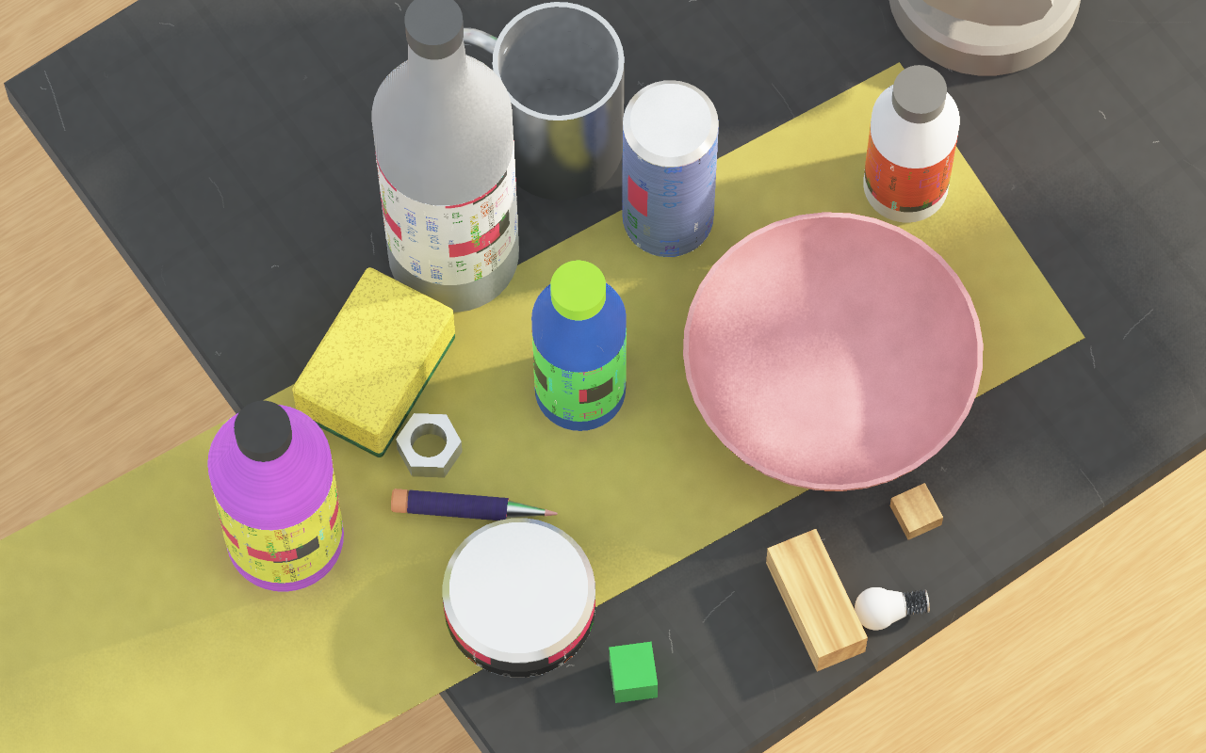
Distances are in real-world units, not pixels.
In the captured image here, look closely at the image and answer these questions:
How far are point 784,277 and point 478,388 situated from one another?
0.614ft

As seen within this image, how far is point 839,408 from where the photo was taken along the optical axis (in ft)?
8.170

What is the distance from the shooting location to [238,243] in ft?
8.317

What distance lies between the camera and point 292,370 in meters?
2.505

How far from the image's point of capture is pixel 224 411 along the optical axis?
323.6cm

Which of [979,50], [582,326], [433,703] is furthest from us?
[433,703]

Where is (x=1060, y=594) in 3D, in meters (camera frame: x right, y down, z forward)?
(0.333, 0.159, 3.181)

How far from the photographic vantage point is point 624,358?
243.7 centimetres

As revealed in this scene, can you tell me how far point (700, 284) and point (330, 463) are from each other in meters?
0.256

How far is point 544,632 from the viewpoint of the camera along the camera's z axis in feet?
7.900

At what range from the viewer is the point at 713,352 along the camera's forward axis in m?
2.489

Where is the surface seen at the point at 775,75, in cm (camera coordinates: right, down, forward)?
(10.2, -17.8, 257.4)

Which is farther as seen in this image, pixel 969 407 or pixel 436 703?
pixel 436 703

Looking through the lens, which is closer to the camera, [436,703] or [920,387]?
[920,387]

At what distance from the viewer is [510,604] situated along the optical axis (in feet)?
7.920

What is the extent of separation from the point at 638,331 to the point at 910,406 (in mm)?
163

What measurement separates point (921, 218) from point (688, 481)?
0.696ft
